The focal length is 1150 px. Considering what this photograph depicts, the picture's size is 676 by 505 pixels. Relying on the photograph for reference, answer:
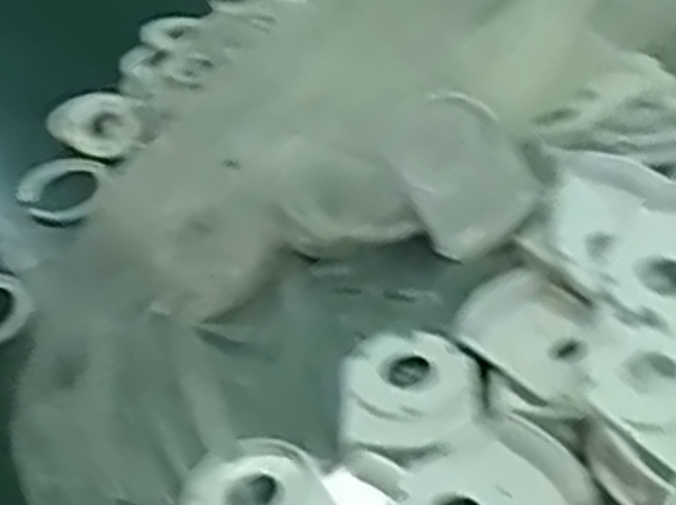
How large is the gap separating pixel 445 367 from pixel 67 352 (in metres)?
0.177

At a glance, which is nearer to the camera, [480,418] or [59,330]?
[480,418]

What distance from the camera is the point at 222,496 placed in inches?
18.88

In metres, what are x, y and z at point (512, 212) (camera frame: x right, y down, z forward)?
(0.089, -0.020, 0.589)

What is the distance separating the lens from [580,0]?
2.050 feet

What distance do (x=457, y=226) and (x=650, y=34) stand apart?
0.170 m

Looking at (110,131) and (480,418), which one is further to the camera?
(110,131)

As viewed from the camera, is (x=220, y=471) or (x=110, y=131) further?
(x=110, y=131)

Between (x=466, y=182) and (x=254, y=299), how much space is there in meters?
0.124

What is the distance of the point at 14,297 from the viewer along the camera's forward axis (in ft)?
1.954

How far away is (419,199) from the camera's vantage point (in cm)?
59.2

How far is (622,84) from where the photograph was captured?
24.20 inches

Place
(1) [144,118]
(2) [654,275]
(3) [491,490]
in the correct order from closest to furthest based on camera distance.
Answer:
(3) [491,490]
(2) [654,275]
(1) [144,118]

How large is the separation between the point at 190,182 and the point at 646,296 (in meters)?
0.232

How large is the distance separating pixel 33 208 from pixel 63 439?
17.0 cm

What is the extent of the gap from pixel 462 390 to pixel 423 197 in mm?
120

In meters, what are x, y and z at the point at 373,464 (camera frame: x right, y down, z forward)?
(0.015, 0.087, 0.472)

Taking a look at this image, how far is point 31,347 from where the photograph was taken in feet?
1.843

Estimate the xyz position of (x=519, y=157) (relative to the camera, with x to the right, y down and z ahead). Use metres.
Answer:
(0.092, -0.048, 0.583)

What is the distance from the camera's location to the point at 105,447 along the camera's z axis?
19.65 inches

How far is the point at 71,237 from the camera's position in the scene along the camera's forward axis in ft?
2.053

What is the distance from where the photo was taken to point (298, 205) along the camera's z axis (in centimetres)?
57.4

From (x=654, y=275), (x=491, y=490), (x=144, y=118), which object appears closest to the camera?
(x=491, y=490)
